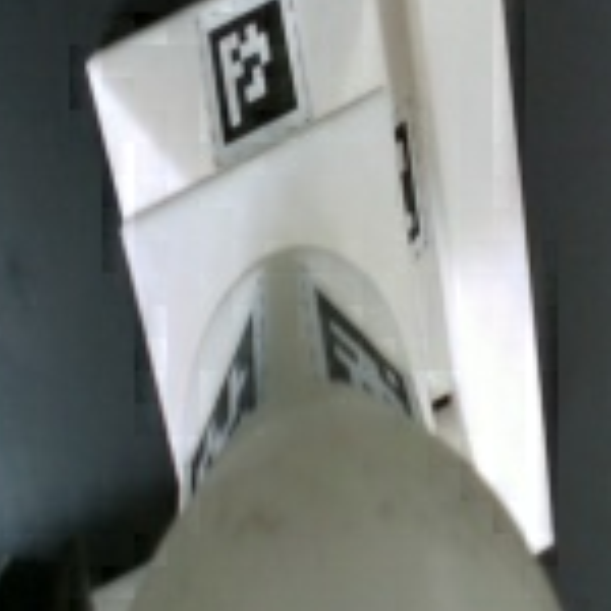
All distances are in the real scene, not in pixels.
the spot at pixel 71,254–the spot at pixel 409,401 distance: 121 mm.
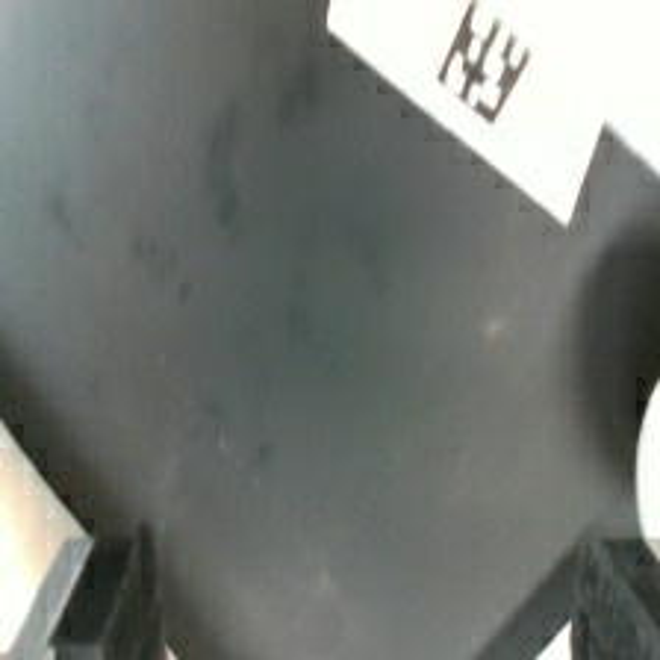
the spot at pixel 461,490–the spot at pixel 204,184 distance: 118 mm.
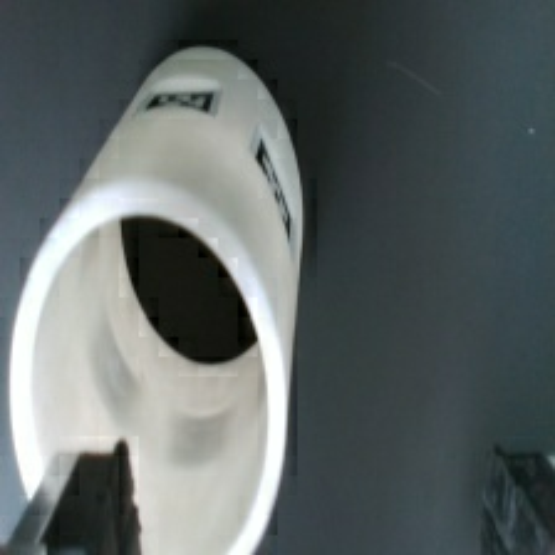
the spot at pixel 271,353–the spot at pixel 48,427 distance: 57 mm.
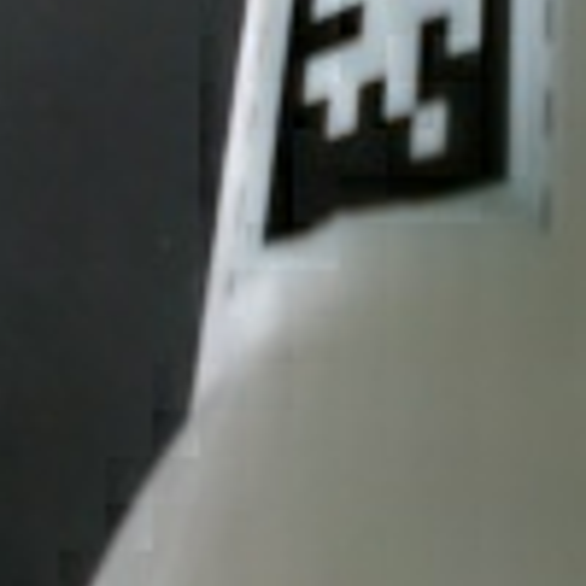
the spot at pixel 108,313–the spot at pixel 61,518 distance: 81 mm.
